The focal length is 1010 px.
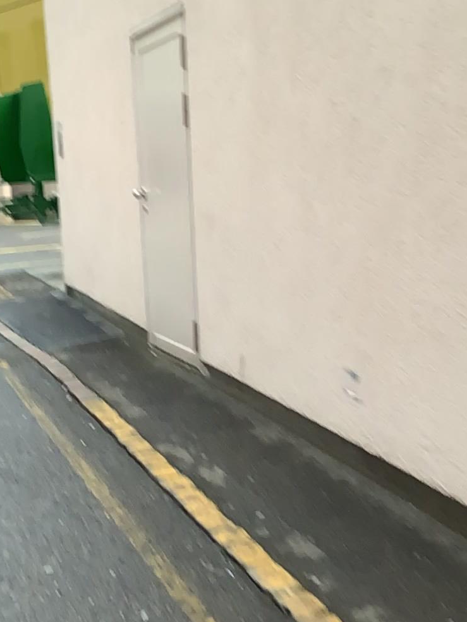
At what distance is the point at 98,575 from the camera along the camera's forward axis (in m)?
3.34

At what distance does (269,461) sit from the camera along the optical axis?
14.9ft

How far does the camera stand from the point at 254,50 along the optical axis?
4.76m

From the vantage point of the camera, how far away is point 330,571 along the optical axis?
333 cm

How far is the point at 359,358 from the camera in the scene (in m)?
4.10

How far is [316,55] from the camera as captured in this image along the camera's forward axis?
418 cm

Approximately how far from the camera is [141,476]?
4.39m

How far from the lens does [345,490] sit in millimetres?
4115

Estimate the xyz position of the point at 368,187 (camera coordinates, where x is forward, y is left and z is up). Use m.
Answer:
(3.89, -0.51, 0.47)

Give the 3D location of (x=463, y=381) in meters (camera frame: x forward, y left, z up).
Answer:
(3.40, -0.76, -0.24)

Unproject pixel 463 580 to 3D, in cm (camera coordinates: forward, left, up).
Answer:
(322, -72, -85)

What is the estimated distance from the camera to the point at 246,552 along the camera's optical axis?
352 cm
